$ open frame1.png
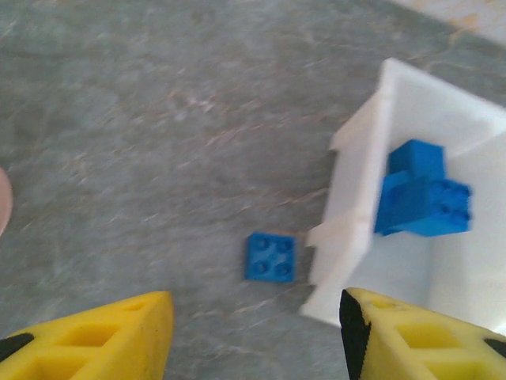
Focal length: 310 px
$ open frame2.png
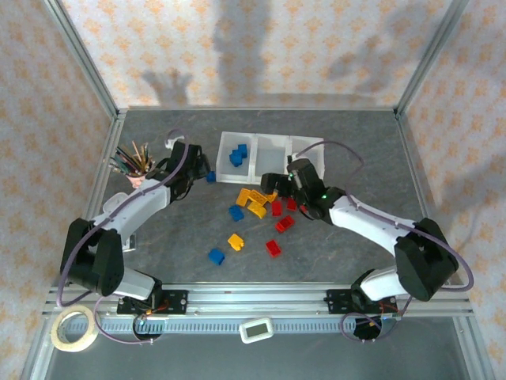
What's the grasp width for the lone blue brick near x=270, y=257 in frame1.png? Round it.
4 cm
